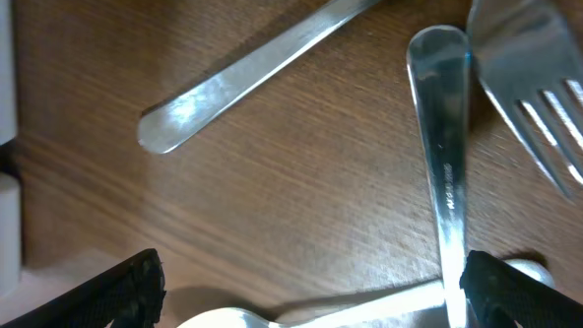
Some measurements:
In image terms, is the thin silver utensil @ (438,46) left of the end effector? No.
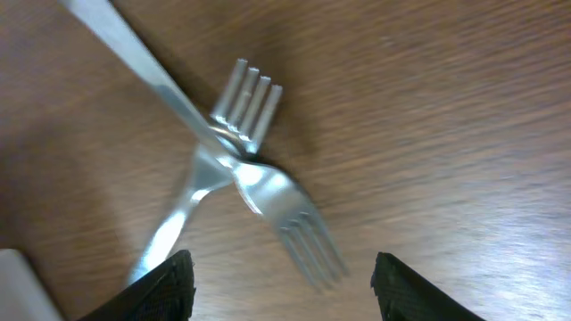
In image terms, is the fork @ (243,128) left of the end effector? Yes.
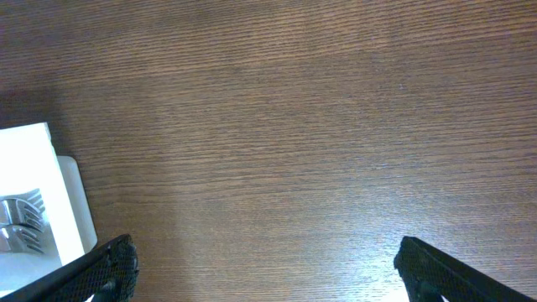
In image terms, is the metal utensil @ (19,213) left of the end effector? Yes.
